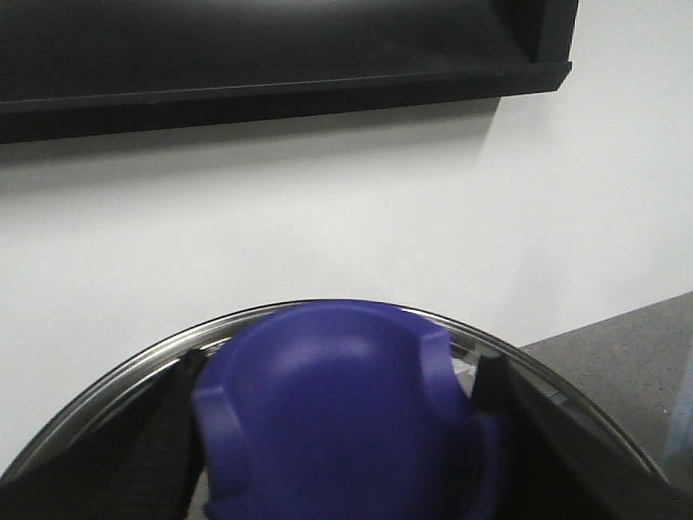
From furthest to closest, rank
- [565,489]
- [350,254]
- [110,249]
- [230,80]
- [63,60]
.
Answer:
[350,254] > [110,249] > [230,80] > [63,60] > [565,489]

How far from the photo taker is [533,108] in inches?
19.91

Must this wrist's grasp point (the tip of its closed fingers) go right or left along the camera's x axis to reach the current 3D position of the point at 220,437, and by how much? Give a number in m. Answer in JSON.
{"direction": "left", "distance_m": 0.021}

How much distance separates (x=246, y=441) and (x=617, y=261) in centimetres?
63.8

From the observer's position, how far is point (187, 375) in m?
0.096

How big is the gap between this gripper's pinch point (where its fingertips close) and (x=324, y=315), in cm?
1.7

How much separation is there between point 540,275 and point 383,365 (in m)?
0.521

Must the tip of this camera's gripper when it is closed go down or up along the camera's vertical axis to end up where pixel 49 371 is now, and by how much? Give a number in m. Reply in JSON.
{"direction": "down", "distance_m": 0.065}

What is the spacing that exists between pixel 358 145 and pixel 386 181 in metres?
0.043

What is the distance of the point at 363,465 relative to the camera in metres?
0.100

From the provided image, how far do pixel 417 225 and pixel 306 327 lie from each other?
0.390m

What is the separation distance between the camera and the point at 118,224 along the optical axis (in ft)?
1.255

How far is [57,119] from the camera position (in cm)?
28.7

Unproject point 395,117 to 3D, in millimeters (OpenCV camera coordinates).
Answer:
(41, -102, 450)

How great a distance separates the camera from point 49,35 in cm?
29.0

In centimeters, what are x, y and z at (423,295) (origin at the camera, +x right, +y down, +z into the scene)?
(7.6, 5.6, 53.0)

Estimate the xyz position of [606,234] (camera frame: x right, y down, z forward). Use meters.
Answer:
(0.294, -0.004, 0.609)

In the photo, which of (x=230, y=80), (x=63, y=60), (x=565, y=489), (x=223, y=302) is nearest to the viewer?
(x=565, y=489)

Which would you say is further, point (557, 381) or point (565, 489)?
point (557, 381)

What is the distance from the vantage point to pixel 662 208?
63.3cm

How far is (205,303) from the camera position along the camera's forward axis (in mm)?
434

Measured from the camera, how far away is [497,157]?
0.508 m

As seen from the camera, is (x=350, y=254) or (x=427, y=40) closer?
(x=427, y=40)

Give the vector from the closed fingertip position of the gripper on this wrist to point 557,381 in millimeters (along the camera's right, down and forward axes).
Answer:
(68, 13, 57)

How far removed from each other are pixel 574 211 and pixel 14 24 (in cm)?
51.7

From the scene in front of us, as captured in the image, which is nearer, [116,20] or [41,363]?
[116,20]

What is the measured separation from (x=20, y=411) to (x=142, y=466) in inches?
15.88
